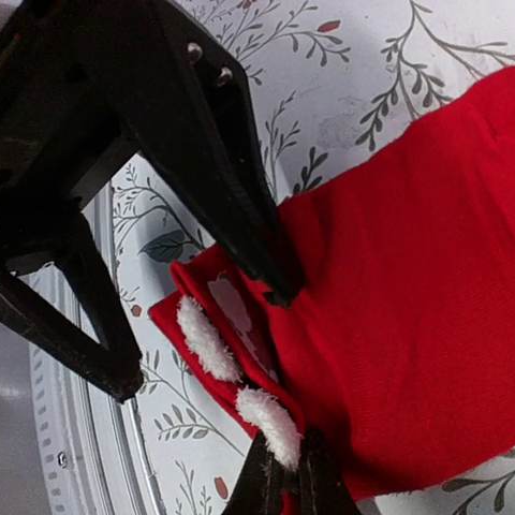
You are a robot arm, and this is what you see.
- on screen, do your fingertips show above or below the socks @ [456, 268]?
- Below.
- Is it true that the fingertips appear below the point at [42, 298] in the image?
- Yes.
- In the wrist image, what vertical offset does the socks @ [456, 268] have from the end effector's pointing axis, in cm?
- Up by 5.1 cm.
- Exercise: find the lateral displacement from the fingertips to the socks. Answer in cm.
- Right by 3.8 cm.
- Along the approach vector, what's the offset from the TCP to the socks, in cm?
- 0.8 cm.
